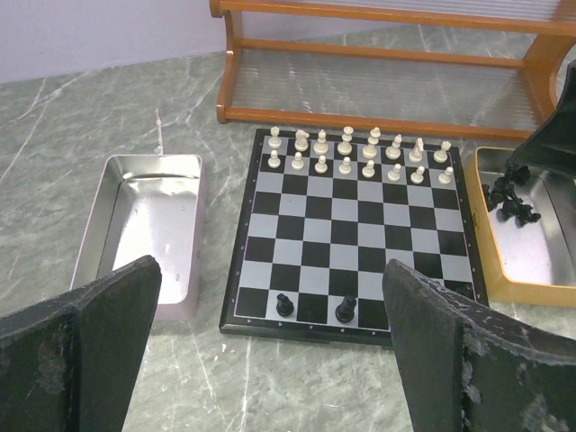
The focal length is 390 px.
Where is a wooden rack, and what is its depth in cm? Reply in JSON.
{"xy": [563, 22], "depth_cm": 46.4}
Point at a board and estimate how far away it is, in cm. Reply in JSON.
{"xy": [330, 222], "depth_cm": 46.2}
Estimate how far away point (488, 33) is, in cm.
71.7
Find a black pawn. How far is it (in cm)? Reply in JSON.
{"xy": [344, 310], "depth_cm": 38.7}
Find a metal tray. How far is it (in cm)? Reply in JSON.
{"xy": [545, 260], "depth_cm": 45.8}
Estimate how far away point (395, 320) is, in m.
0.132
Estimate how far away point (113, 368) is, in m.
0.110
